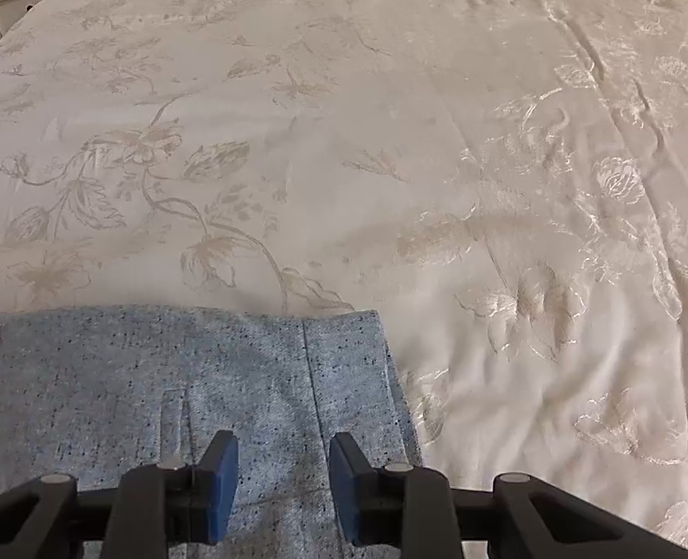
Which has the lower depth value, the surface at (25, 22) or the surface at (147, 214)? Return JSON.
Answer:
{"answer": "surface at (147, 214)"}
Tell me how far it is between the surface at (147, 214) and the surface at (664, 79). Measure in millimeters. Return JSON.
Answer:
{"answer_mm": 573}
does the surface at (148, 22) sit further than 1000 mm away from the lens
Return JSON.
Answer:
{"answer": false}
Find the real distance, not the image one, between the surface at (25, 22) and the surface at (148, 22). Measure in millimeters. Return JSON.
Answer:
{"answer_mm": 318}
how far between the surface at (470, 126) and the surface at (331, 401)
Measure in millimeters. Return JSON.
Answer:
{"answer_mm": 287}
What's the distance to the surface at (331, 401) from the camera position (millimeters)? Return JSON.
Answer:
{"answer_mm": 258}
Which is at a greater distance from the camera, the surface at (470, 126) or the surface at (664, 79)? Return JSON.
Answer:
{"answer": "surface at (664, 79)"}
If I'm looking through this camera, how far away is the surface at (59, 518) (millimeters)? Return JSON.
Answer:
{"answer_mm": 69}
